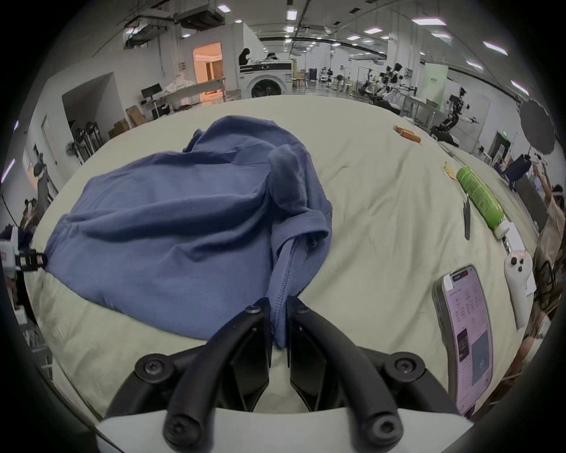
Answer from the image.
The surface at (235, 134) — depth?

0.234 m

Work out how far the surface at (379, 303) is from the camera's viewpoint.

0.111 m

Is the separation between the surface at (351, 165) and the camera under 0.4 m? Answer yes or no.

yes

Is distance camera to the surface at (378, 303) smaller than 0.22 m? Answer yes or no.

yes

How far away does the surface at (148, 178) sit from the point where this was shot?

0.183 m

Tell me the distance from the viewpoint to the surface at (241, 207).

0.130 m

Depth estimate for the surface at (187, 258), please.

0.117 m

